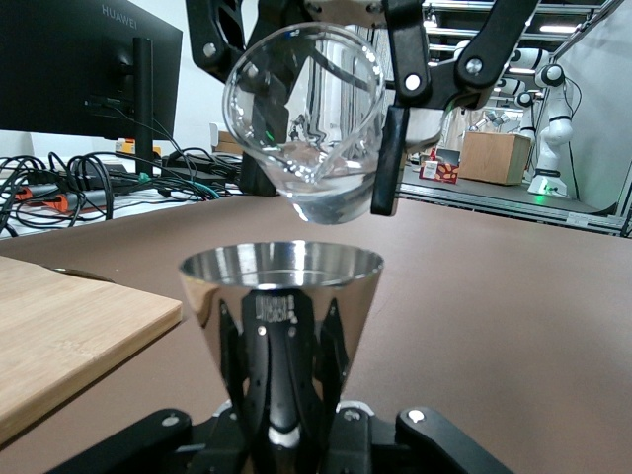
In this photo, of the steel cup at pixel (280, 286) and the wooden cutting board at pixel (59, 326), the more distant one is the wooden cutting board.
Pixel (393, 23) has a depth from the camera of 158 millimetres.
Measured from the camera, the closer of pixel (257, 235) and the black monitor at pixel (70, 70) is pixel (257, 235).
The Euclidean distance from the black monitor at pixel (70, 70) to the wooden cutting board at pixel (59, 326) measures 730 millimetres.
For pixel (587, 174) versus pixel (439, 366), closer to the camera is pixel (439, 366).
